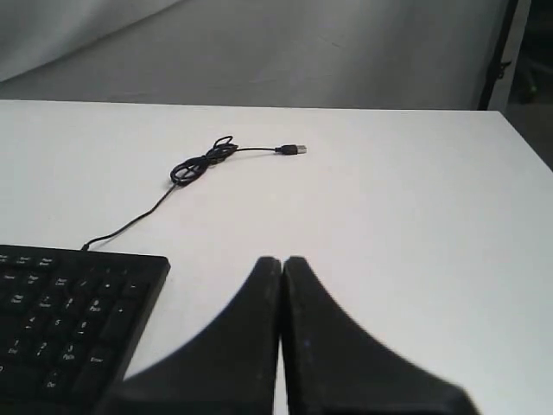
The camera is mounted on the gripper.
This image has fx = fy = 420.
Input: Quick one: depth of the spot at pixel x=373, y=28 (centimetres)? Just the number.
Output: 95.9
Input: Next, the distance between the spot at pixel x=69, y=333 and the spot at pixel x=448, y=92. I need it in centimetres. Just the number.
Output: 97.7
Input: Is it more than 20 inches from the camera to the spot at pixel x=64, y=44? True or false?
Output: true
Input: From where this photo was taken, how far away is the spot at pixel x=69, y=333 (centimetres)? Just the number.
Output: 27.1
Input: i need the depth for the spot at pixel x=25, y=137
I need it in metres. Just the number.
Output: 0.566
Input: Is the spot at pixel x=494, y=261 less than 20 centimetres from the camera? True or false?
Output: false
